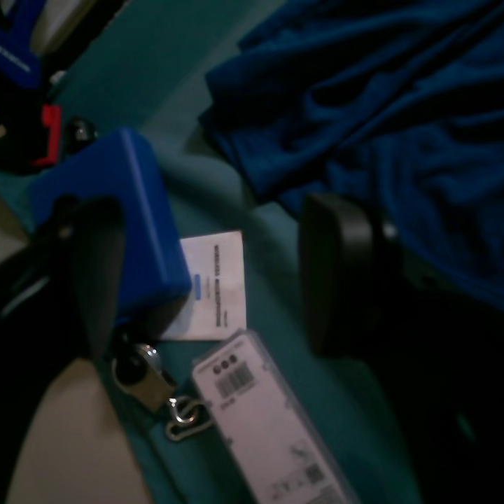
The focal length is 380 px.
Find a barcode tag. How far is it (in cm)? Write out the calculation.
Location: (258, 413)
Edge pixels: (233, 456), (306, 412)
Size in pixels = sqrt((306 - 233)^2 + (456 - 412)^2) = 85 px
True size ≈ 4.9 cm
Distance = focal length * true size / size in pixels = 380 * 4.9 / 85 = 21.9 cm
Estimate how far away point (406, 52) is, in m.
0.22
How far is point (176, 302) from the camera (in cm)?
27.0
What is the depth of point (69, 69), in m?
0.36
